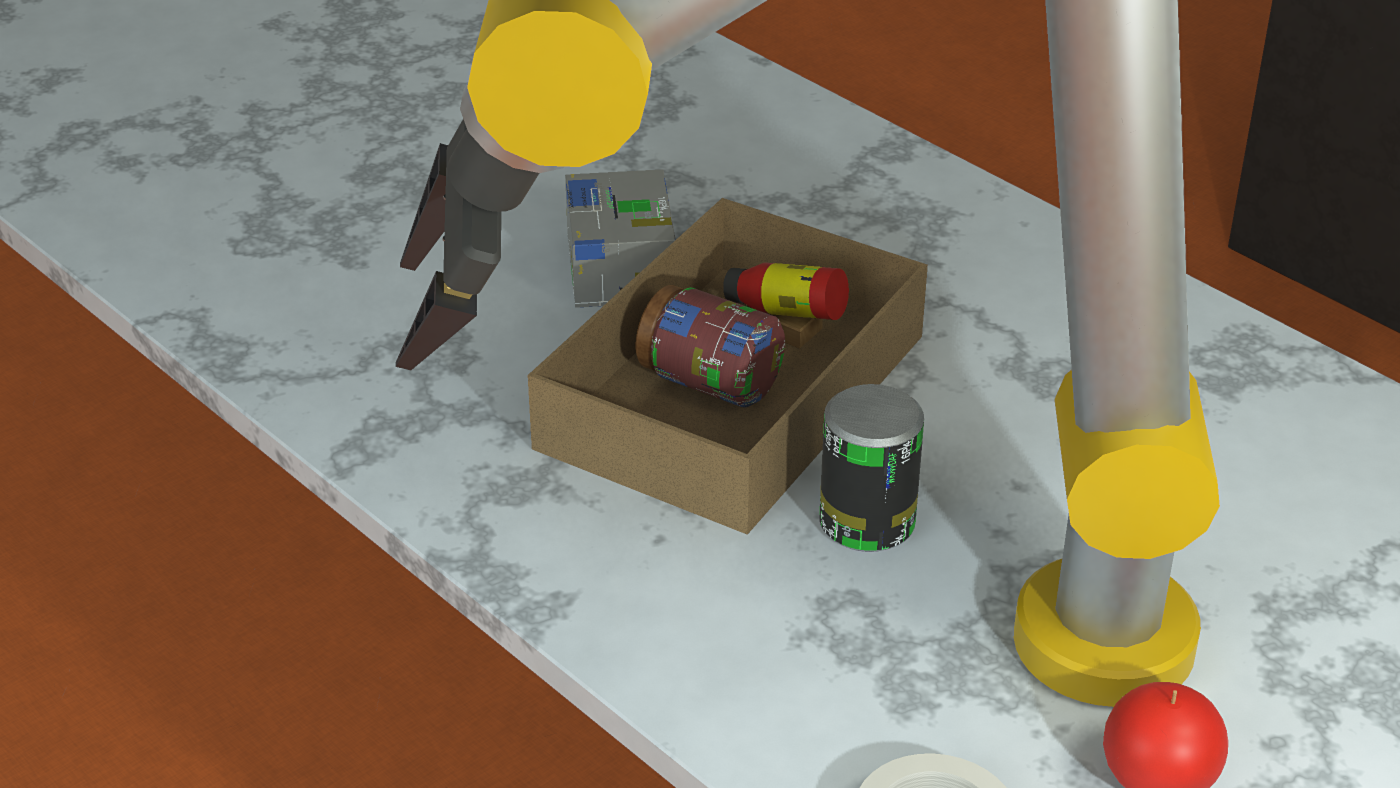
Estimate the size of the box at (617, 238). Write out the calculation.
Real span ≈ 9.1 cm
Endpoints: (568, 241), (674, 235)
Apparent span = √((674 − 568)² + (241 − 235)²) = 106 px
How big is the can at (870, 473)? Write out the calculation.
Real span ≈ 12.7 cm
Endpoints: (865, 551), (876, 384)
Apparent span = √((876 − 865)² + (551 − 384)²) = 167 px
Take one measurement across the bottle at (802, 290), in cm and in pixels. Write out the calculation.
Real span ≈ 10.9 cm
Endpoints: (723, 284), (848, 295)
Apparent span = √((848 − 723)² + (295 − 284)²) = 125 px
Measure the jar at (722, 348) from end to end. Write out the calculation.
Real span ≈ 11.9 cm
Endpoints: (641, 319), (779, 369)
Apparent span = √((779 − 641)² + (369 − 319)²) = 147 px
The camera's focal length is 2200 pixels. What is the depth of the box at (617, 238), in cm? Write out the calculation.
Depth = focal length × real span / apparent span = 2200 × 9.1 / 106 = 188.9 cm
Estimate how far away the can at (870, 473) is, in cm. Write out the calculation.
Depth = focal length × real span / apparent span = 2200 × 12.7 / 167 = 167.3 cm
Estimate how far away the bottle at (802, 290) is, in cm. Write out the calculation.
Depth = focal length × real span / apparent span = 2200 × 10.9 / 125 = 191.8 cm
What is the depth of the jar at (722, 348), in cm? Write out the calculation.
Depth = focal length × real span / apparent span = 2200 × 11.9 / 147 = 178.1 cm
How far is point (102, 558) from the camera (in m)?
2.72
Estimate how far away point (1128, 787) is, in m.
1.45
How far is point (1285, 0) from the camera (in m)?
3.00
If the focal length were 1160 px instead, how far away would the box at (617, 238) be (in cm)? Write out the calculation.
Depth = focal length × real span / apparent span = 1160 × 9.1 / 106 = 99.6 cm
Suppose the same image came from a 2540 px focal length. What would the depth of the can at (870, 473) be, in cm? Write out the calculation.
Depth = focal length × real span / apparent span = 2540 × 12.7 / 167 = 193.2 cm
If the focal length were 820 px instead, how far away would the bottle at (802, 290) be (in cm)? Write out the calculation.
Depth = focal length × real span / apparent span = 820 × 10.9 / 125 = 71.5 cm
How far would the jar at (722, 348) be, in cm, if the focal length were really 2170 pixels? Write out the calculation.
Depth = focal length × real span / apparent span = 2170 × 11.9 / 147 = 175.7 cm
